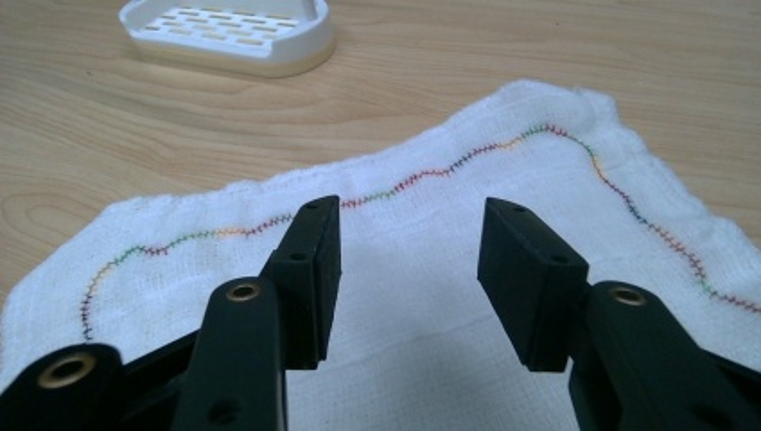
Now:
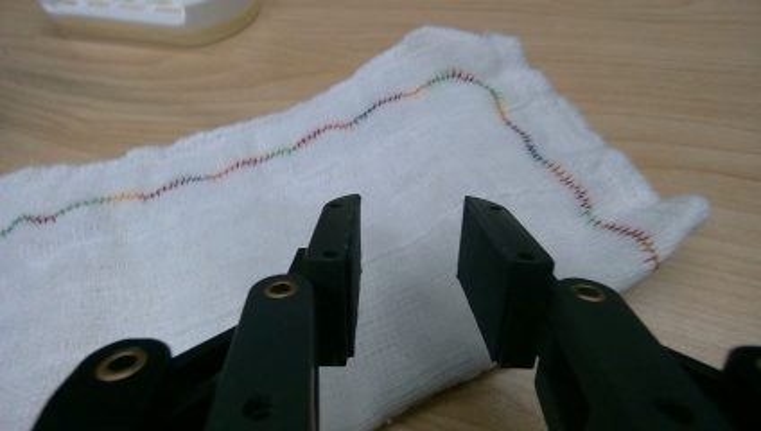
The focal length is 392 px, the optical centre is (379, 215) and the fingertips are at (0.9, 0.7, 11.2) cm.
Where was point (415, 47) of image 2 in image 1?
[510, 99]
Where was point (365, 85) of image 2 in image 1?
[459, 132]
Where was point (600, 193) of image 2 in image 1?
[714, 262]
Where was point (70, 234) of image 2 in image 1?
[183, 268]
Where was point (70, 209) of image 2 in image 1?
[180, 241]
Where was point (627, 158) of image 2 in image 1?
[739, 229]
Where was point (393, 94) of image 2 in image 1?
[488, 144]
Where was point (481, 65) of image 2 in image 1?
[576, 121]
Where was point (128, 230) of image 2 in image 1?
[235, 266]
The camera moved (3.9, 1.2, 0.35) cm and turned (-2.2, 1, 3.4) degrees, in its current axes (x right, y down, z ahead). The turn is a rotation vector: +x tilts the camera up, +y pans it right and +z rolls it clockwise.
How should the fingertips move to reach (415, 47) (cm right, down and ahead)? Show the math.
Same point in image 1: (510, 99)
Lens distortion: small
With the camera's turn undone = (510, 99) rotated by (2.2, -1, -3.4) degrees = (496, 76)
Disparity in x = 496 - 415 = 81 px
Pixels from centre = 496 - 379 = 117 px
Depth = (focal length * move right - pixels from centre * move ahead) / disparity = (392 * 3.9 - 117 * 0.35) / 81 = (1528.8 - 40.95) / 81 = 1487.85 / 81 = 18.4 cm
Right of the camera = (x - centre x) * depth / focal length = (415 - 379) * 18.4 / 392 = 1.7 cm
Down from the camera = (y - centre y) * depth / focal length = (47 - 215) * 18.4 / 392 = -7.9 cm
Offset = (right, down, depth) - fingertips = (1.7, -7.9, 18.4) - (0.9, 0.7, 11.2) = (0.8, -8.6, 7.2) cm
If I closed now, would that point be between the fingertips? no
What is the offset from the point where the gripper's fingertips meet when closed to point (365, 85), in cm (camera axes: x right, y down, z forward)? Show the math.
Same point in image 1: (459, 132)
Lens distortion: small
With the camera's turn undone = (459, 132) rotated by (2.2, -1, -3.4) degrees = (447, 112)
Disparity in x = 447 - 365 = 82 px
Pixels from centre = 447 - 379 = 68 px
Depth = (focal length * move right - pixels from centre * move ahead) / disparity = (392 * 3.9 - 68 * 0.35) / 82 = (1528.8 - 23.8) / 82 = 1505 / 82 = 18.4 cm
Right of the camera = (x - centre x) * depth / focal length = (365 - 379) * 18.4 / 392 = -0.7 cm
Down from the camera = (y - centre y) * depth / focal length = (85 - 215) * 18.4 / 392 = -6.1 cm
Offset = (right, down, depth) - fingertips = (-0.7, -6.1, 18.4) - (0.9, 0.7, 11.2) = (-1.6, -6.8, 7.2) cm
If I closed now, would that point be between the fingertips? no
